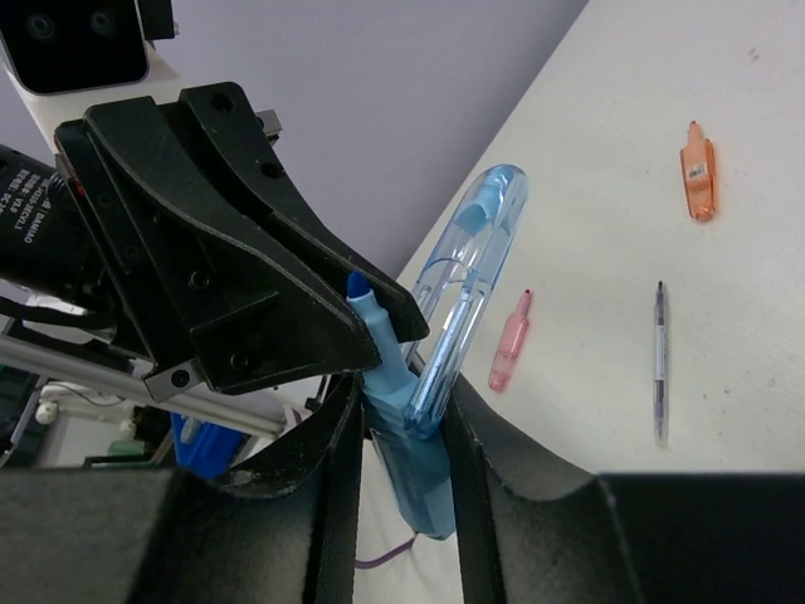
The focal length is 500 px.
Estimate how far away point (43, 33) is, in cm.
15.7
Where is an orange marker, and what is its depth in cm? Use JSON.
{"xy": [697, 171], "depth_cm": 44.0}
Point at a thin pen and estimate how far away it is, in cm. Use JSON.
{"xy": [657, 359], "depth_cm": 40.9}
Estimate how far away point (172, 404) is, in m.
0.759
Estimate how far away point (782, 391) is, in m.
0.339
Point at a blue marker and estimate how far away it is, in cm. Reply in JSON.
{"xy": [409, 466], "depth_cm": 12.4}
